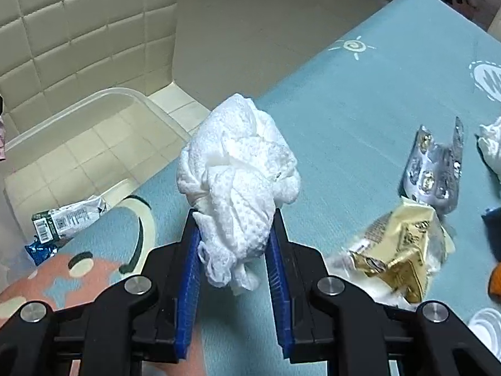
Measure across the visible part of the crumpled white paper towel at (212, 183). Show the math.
True size ≈ 3.7 cm
Edges: (177, 168), (275, 211)
Apparent size = √((275 − 177)² + (211 − 168)²) = 107 px
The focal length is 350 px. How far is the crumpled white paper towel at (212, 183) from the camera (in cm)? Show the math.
Distance from the camera = focal length × true size ÷ apparent size = 350 × 3.7 ÷ 107 = 12.1 cm
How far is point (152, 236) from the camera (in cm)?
16.4
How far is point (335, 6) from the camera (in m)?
2.000
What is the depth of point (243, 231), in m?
0.102
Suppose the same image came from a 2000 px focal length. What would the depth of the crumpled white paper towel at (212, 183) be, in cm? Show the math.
Distance from the camera = focal length × true size ÷ apparent size = 2000 × 3.7 ÷ 107 = 69.2 cm
